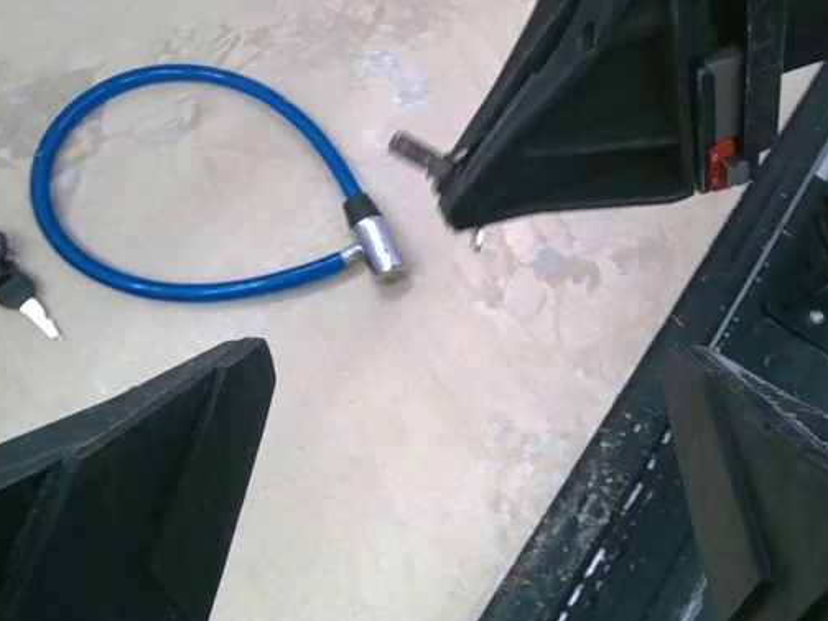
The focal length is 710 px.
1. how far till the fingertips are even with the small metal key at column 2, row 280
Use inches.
7.3 inches
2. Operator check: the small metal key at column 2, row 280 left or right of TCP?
Left
